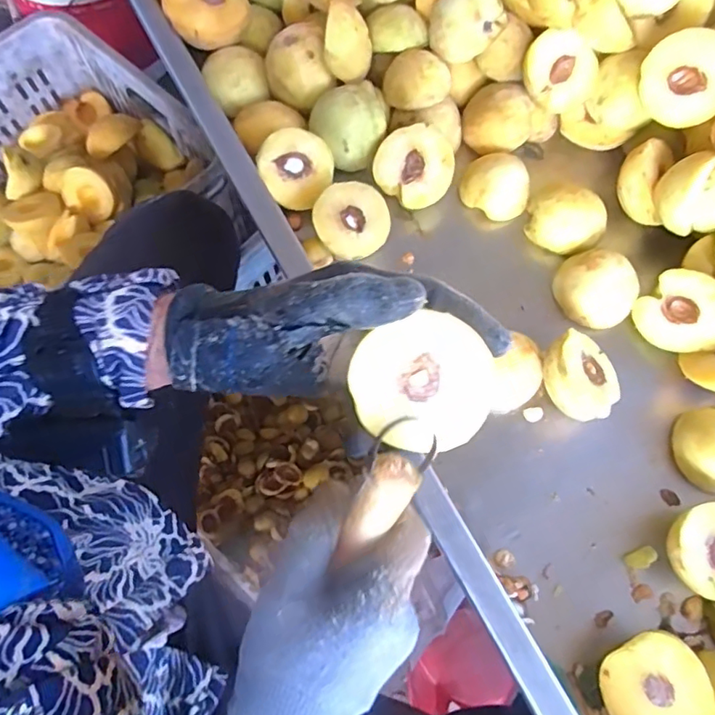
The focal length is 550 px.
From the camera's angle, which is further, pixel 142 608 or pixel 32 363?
pixel 142 608

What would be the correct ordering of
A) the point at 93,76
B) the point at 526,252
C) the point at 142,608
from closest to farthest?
the point at 142,608 < the point at 526,252 < the point at 93,76

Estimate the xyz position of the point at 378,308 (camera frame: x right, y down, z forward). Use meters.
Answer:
(0.010, -0.022, 0.241)

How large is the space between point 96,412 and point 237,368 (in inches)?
3.60

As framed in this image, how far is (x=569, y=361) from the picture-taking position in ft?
1.30

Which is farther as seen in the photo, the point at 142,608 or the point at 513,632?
the point at 142,608

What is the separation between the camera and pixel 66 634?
0.27 metres

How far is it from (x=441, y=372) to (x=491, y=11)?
1.211 feet

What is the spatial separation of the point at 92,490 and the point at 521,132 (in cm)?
46.8

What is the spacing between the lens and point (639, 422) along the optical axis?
1.418 ft

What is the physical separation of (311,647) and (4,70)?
2.812ft

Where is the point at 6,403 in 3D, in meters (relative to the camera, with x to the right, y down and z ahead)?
(-0.182, 0.024, 0.290)

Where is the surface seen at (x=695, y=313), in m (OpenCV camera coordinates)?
(0.270, -0.035, 0.425)

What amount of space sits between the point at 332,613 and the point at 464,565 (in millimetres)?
151

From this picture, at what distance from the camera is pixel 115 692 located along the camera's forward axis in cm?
27.6

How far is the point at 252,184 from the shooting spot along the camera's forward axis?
462 millimetres

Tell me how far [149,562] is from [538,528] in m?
0.29

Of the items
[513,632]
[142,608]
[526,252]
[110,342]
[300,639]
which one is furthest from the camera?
[526,252]

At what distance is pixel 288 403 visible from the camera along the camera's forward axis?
31.64 inches

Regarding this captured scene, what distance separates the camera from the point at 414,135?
18.63 inches

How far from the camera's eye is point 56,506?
38.1 cm

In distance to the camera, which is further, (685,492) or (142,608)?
(685,492)

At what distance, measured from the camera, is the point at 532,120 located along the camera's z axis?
505 mm
